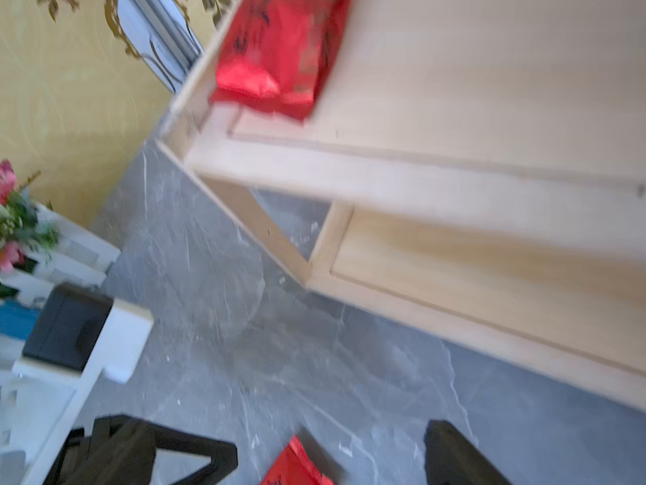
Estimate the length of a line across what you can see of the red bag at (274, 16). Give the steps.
Physical span ≈ 5.7 cm
Edges: (238, 8), (342, 33)
Apparent span = √((342 - 238)² + (33 - 8)²) = 107 px
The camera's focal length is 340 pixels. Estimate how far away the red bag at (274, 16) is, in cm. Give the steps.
Distance = focal length × physical span / apparent span = 340 × 5.7 / 107 = 18.1 cm
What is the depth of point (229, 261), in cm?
41.5
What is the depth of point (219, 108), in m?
0.189
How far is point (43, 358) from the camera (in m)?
0.146
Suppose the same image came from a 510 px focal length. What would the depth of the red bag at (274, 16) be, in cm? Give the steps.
Distance = focal length × physical span / apparent span = 510 × 5.7 / 107 = 27.2 cm
